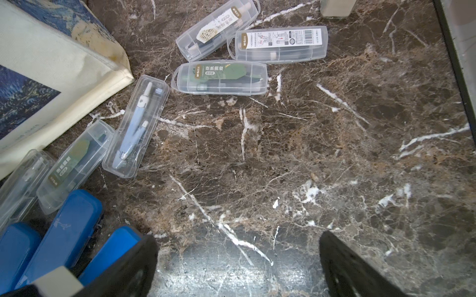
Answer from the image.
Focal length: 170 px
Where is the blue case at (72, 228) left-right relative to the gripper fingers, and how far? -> Around 21.6 centimetres to the left.
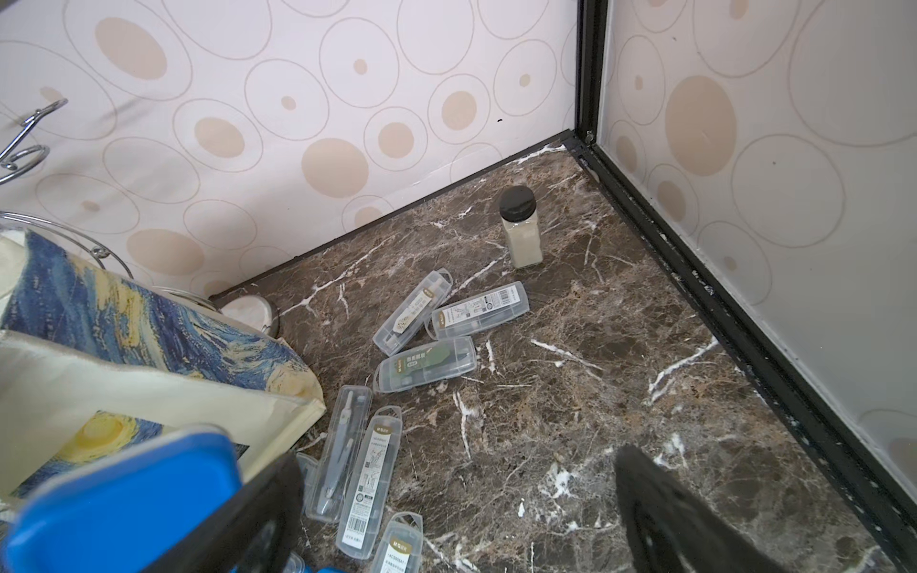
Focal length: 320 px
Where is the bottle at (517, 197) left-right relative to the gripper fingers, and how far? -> Around 6.7 centimetres to the right.
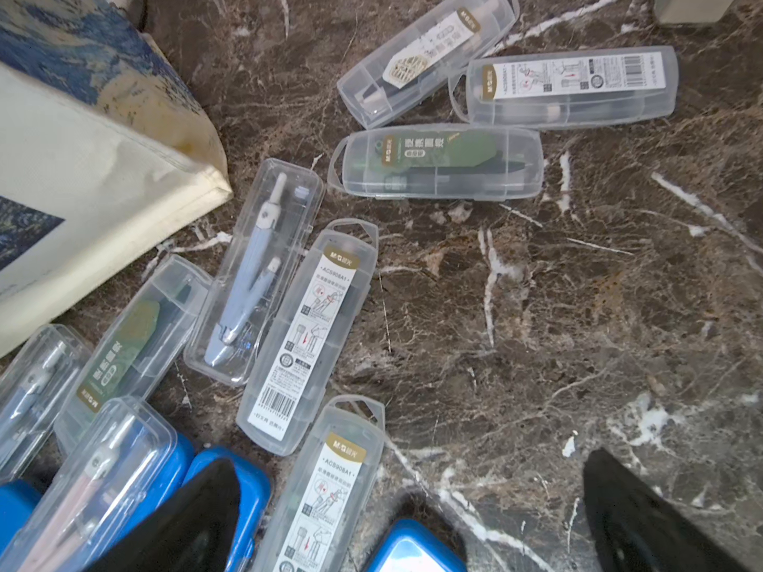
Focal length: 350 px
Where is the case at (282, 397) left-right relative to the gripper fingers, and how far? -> Around 7.6 centimetres to the left.
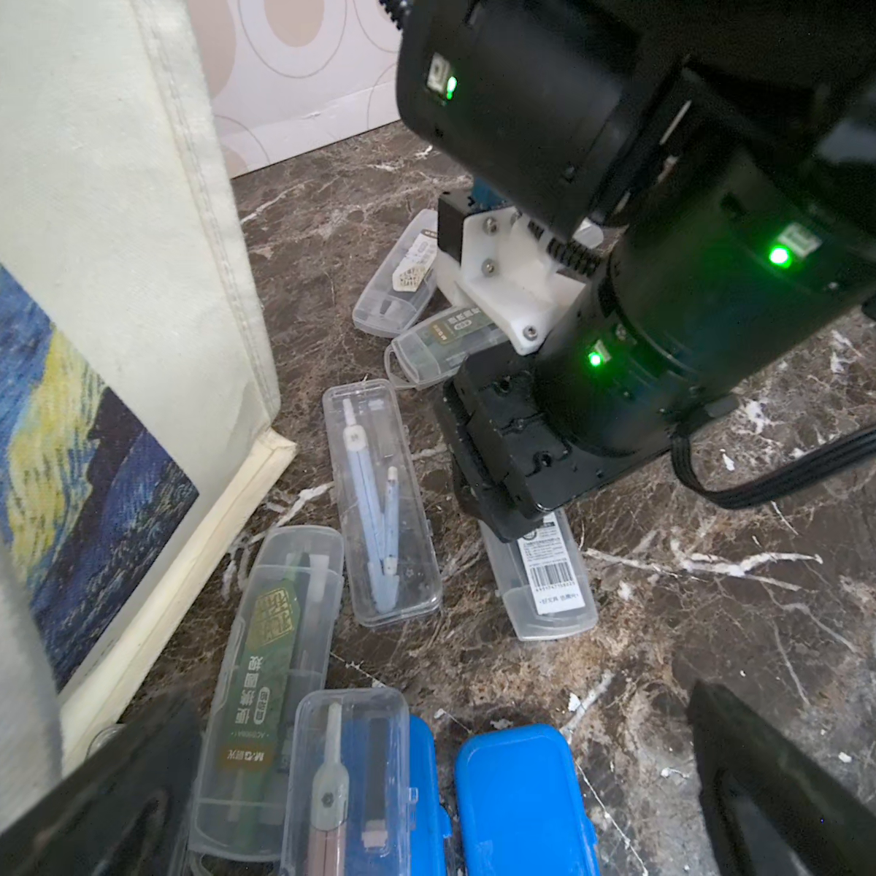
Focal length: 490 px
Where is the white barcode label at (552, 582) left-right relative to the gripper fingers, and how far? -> Around 5.4 centimetres to the right.
